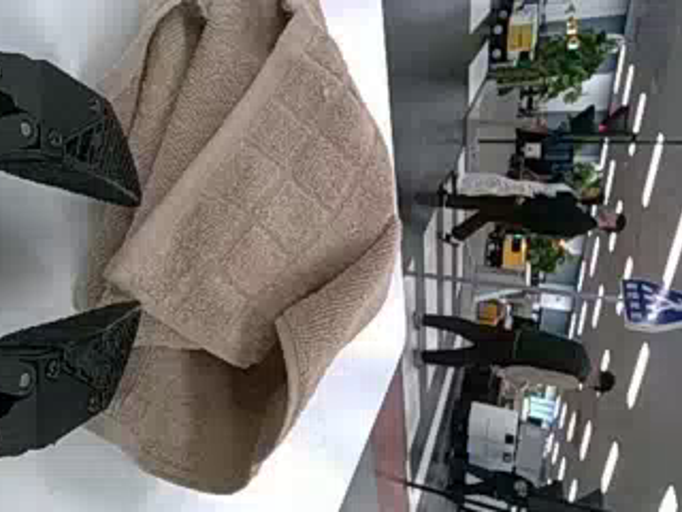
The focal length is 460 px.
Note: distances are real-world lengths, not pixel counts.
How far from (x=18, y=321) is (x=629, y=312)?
3.35 metres

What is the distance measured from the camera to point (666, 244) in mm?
6713

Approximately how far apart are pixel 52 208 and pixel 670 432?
6972 millimetres

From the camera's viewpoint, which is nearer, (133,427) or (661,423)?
(133,427)

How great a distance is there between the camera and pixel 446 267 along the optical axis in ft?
19.45

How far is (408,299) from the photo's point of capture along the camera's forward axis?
14.553 ft

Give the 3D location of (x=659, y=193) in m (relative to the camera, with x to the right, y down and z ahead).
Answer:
(4.785, -0.953, 7.354)

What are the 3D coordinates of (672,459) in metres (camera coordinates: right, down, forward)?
(3.640, 2.251, 5.406)

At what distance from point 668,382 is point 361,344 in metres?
6.70

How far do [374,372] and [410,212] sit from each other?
3497 mm

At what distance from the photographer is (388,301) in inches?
28.03

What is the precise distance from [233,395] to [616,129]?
682.1cm

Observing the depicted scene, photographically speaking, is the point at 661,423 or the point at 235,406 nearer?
the point at 235,406

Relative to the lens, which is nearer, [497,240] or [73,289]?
[73,289]

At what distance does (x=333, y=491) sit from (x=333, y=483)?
0.039 feet

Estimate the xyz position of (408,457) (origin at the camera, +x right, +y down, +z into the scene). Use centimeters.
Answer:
(77.0, 235.4, 546.9)

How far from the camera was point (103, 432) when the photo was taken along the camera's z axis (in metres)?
0.24

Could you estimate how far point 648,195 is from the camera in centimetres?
800.6

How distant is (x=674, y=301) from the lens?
2.96 m

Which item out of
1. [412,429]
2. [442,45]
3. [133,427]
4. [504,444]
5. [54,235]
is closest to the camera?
[54,235]

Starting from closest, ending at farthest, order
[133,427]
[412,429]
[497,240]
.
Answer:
[133,427], [412,429], [497,240]

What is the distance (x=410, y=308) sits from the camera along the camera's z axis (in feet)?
14.89

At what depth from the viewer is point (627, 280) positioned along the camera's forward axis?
3219 mm
